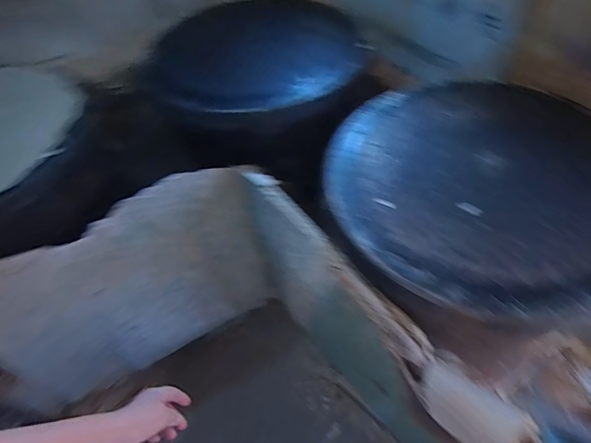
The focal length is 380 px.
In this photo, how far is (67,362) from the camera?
116.4 cm

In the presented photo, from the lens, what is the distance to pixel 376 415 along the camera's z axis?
123.4 cm

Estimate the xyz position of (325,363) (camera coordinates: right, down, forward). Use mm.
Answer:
(114, 503, 1351)

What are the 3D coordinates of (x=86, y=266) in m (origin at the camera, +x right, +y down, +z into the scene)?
(-0.495, 0.107, 0.997)

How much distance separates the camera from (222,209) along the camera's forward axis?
1088mm

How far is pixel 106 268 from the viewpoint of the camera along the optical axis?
3.373 ft

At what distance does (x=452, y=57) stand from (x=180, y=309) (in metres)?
1.186

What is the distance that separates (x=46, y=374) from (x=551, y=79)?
63.10 inches

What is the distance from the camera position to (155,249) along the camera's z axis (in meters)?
1.061

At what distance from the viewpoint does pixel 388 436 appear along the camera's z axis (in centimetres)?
119.4

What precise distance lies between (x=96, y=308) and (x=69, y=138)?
441 mm

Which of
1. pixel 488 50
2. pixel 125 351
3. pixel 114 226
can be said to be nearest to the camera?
pixel 114 226

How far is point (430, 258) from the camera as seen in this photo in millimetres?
638

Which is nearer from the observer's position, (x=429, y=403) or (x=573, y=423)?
(x=429, y=403)

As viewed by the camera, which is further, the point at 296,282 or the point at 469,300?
the point at 296,282

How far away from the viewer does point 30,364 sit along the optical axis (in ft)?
3.647

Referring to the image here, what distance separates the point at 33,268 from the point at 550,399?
5.098 ft

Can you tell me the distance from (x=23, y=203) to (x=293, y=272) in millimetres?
641

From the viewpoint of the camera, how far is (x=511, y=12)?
40.37 inches

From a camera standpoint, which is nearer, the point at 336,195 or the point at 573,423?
the point at 336,195

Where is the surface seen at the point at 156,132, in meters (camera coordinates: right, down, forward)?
(-0.386, -0.254, 1.150)

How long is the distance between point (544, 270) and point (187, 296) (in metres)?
0.994

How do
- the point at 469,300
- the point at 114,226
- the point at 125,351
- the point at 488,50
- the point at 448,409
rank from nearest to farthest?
the point at 469,300 < the point at 448,409 < the point at 114,226 < the point at 488,50 < the point at 125,351
